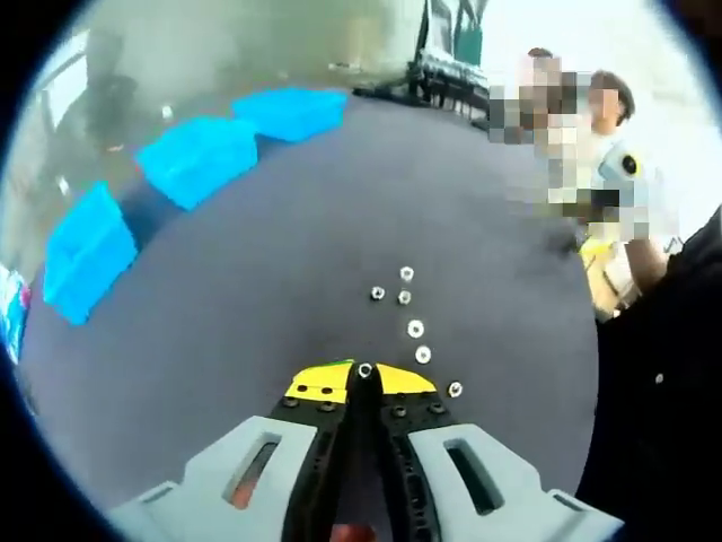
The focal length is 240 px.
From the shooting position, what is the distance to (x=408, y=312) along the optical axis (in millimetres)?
153

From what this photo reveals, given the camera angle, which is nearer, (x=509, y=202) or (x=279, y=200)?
(x=279, y=200)

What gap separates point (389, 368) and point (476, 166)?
1.097ft

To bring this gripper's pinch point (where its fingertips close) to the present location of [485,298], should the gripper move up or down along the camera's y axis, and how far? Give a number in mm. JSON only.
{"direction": "up", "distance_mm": 22}

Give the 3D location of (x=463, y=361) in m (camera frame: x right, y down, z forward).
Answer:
(0.059, 0.063, 0.133)

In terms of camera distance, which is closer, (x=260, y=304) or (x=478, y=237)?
(x=260, y=304)

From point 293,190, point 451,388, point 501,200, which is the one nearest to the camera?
point 451,388

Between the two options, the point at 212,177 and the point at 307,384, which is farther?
the point at 212,177

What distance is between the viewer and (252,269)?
0.16m

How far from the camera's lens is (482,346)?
0.461 ft

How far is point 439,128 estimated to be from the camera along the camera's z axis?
42.2 centimetres

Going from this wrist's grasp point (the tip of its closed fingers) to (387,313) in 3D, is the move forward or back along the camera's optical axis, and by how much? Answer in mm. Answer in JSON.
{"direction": "forward", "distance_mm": 26}

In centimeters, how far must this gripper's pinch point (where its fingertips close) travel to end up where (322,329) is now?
3.1

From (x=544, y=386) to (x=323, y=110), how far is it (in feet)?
1.35

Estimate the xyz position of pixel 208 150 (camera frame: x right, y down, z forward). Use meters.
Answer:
(-0.158, -0.109, 0.179)

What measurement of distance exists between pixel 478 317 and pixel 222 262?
0.19 m

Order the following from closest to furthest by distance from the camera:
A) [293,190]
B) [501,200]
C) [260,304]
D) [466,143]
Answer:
[260,304] < [293,190] < [501,200] < [466,143]

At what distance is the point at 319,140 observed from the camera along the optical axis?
0.31 m

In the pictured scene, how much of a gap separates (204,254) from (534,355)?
267mm

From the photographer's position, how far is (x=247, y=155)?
232mm

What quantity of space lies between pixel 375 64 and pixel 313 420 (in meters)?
1.01

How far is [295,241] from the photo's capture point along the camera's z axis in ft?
0.59

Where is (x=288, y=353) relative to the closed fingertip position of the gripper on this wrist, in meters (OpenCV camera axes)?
(-0.044, 0.003, 0.001)

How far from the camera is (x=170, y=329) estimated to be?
0.385ft

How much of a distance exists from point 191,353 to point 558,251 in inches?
14.28

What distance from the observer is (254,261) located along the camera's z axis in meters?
0.16

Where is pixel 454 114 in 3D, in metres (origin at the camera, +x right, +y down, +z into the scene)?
(0.241, -0.413, 0.553)
